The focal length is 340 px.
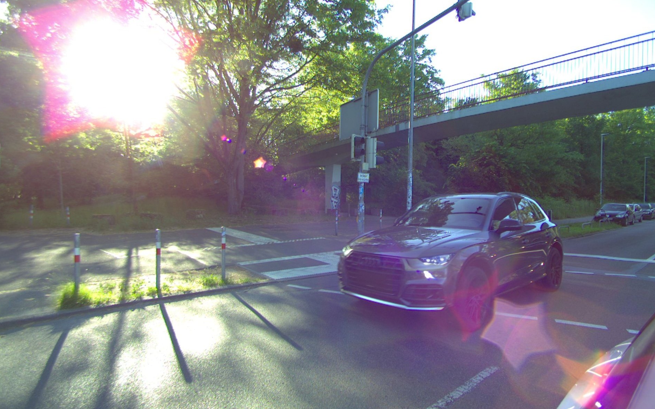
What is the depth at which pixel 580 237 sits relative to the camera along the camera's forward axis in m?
14.8

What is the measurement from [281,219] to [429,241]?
1455cm

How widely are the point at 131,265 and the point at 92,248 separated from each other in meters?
2.88

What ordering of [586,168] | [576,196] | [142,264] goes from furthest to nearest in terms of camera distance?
[586,168], [576,196], [142,264]

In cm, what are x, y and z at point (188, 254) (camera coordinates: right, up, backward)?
(-352, -121, -869)

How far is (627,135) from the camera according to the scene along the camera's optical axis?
47046mm

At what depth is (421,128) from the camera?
19.4m

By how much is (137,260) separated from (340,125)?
20.5ft

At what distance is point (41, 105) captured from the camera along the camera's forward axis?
581 inches

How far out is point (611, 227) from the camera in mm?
19274

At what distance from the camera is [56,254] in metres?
8.32

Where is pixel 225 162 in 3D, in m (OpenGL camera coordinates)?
(-5.39, 2.11, -18.10)

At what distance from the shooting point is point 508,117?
16.5 meters

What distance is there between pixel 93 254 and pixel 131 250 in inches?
32.6

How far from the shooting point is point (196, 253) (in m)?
8.73

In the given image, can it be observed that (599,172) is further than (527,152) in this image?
Yes

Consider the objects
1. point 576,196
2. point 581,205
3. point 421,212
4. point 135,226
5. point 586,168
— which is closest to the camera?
point 421,212

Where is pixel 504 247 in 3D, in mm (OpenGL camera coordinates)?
(2329, -550, -4580)

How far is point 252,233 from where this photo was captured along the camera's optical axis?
41.6ft

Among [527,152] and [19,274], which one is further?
[527,152]

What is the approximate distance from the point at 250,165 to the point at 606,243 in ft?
56.5

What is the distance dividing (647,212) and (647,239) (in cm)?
1970

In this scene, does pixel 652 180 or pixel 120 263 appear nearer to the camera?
pixel 120 263
